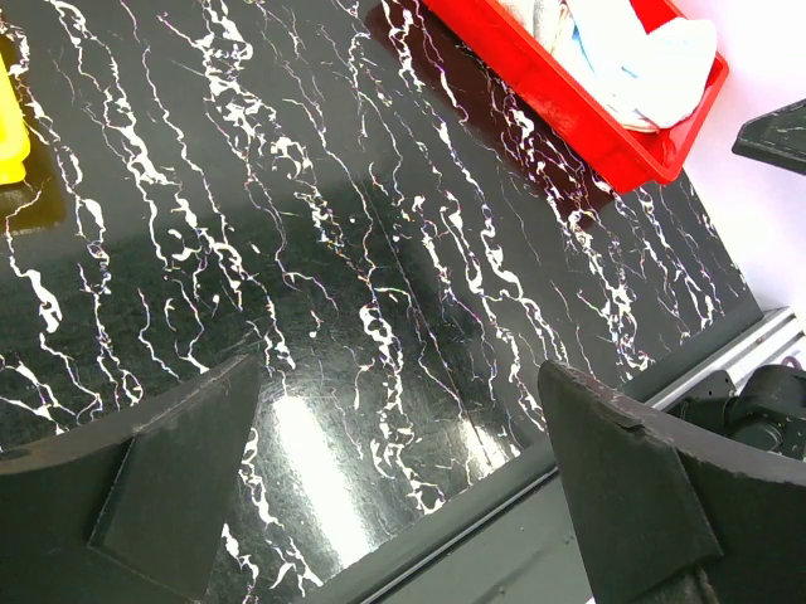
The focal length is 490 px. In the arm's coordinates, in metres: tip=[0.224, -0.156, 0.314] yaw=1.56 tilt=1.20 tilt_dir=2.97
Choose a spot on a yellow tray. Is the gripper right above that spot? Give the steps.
Yellow tray: at (15, 145)
Spot straight below the gripper: (264, 427)
Gap right in the picture ≈ -0.199 m
Gap up in the picture ≈ 0.184 m
Picture right, in the arm's axes = (cos(yaw), sin(yaw)) = (cos(1.56), sin(1.56)) = (0.011, 1.000)
Picture up, in the arm's axes = (-sin(yaw), cos(yaw)) = (-1.000, 0.011)
Move = gap right * picture right + gap up * picture up = -0.199 * (0.011, 1.000) + 0.184 * (-1.000, 0.011) = (-0.186, -0.197) m
New position = tip + move = (0.224, -0.156) + (-0.186, -0.197) = (0.038, -0.353) m
Distance to move = sqrt((-0.186)^2 + (-0.197)^2) = 0.271 m
Lined up (within 0.02 m)? 0.271 >= 0.02, so no
